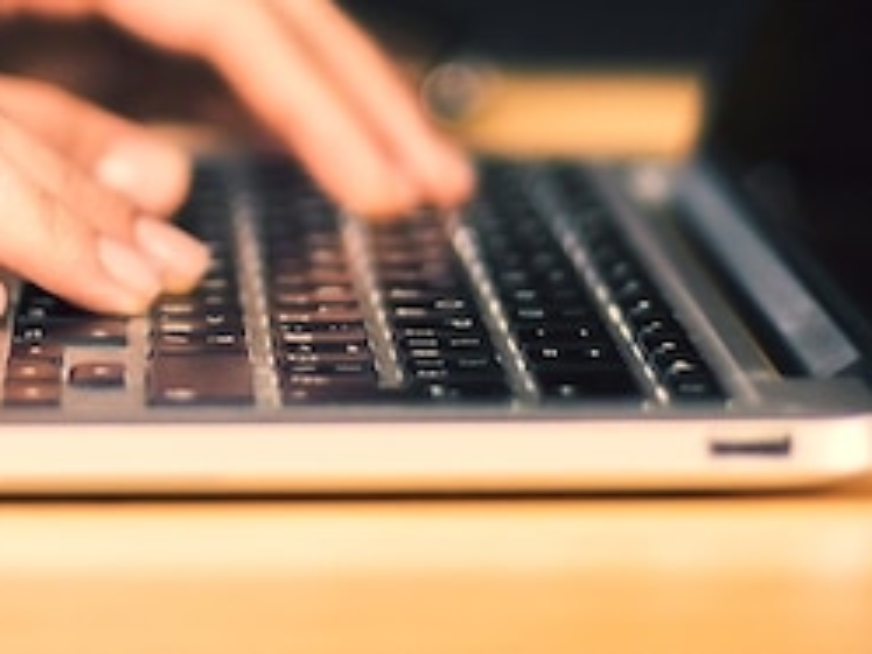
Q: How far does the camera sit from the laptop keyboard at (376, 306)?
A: 27.6 inches
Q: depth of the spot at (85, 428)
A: 24.4 inches
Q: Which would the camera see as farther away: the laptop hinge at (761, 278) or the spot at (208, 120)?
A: The spot at (208, 120)
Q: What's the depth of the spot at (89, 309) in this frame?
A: 27.2 inches
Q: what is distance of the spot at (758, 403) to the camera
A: 24.8 inches
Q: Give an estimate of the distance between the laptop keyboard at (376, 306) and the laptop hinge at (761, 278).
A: 2.9 inches
